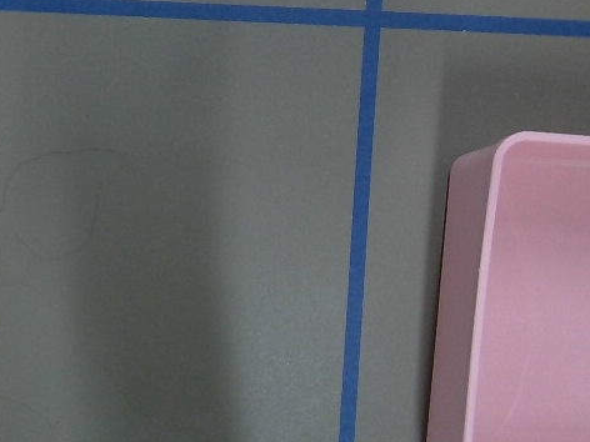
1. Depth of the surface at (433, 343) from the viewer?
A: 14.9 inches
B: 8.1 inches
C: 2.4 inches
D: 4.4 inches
A
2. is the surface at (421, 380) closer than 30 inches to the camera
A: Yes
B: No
A
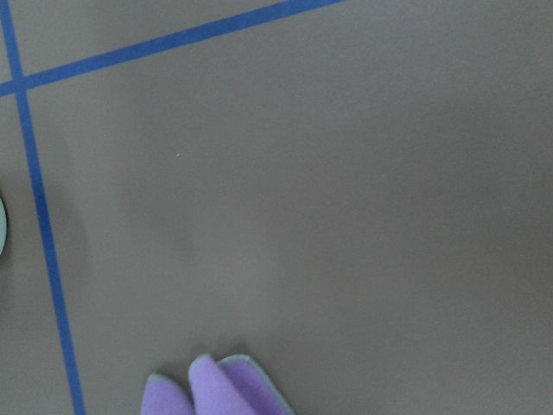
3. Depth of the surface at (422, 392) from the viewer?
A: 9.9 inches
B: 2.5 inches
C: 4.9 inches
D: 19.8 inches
A
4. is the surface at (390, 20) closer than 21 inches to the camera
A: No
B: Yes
B
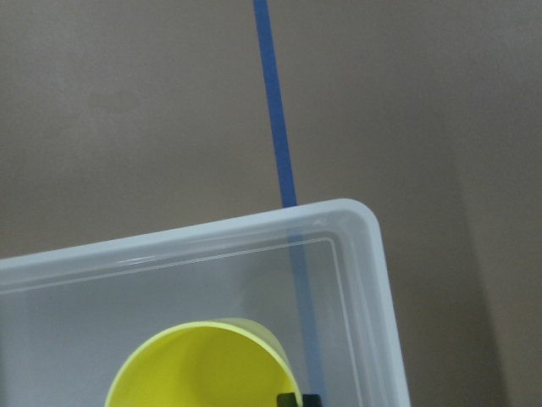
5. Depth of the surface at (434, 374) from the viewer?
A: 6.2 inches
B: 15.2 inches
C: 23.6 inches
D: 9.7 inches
D
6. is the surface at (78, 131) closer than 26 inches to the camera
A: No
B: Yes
B
